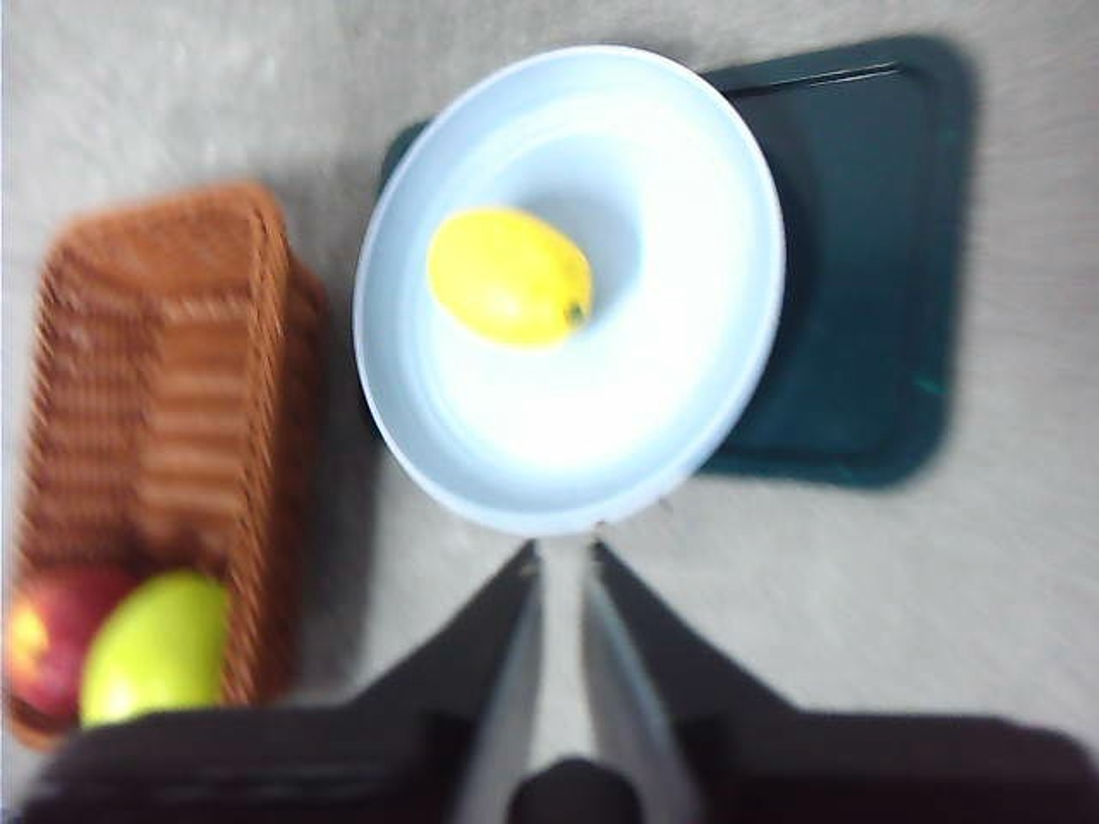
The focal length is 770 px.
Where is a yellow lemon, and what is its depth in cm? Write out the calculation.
Location: (507, 277)
Edges: (428, 278), (591, 278)
Size in the image = 591 − 428 = 163 px
Real size ≈ 6.6 cm
Depth = focal length × real size ÷ size in the image = 770 × 6.6 ÷ 163 = 31.2 cm
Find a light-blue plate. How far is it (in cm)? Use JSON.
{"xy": [653, 345], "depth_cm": 30.9}
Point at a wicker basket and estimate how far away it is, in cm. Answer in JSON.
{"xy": [153, 378], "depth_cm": 46.0}
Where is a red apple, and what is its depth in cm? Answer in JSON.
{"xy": [45, 634], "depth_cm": 37.3}
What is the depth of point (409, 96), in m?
0.39
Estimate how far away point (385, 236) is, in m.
0.35
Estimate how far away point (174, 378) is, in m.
0.45
